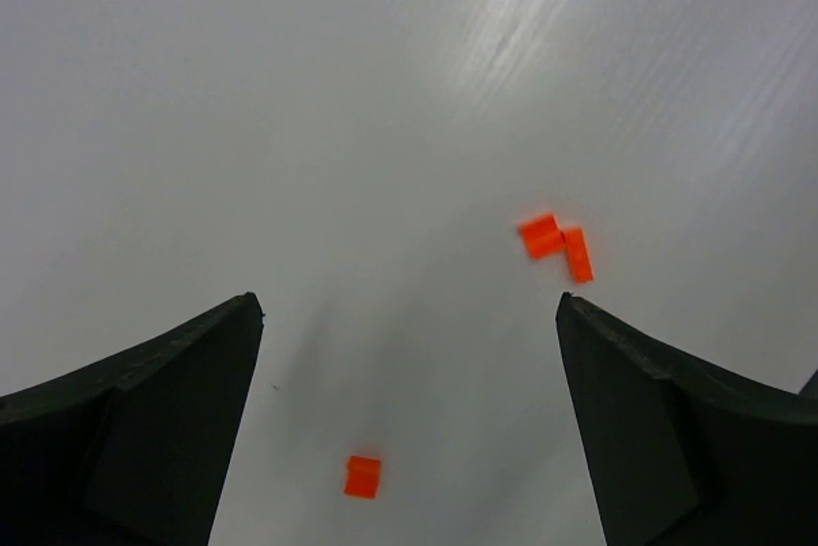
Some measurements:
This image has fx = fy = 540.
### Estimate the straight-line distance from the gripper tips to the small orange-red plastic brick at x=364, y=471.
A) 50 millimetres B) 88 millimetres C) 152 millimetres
C)

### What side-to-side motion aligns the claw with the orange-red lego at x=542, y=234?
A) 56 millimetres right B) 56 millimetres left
A)

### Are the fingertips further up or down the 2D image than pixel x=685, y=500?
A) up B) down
A)

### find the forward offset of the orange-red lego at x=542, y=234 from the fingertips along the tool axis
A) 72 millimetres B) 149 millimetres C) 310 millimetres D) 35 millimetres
A)

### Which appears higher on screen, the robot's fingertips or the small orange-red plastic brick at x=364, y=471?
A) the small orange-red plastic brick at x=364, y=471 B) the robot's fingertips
B)

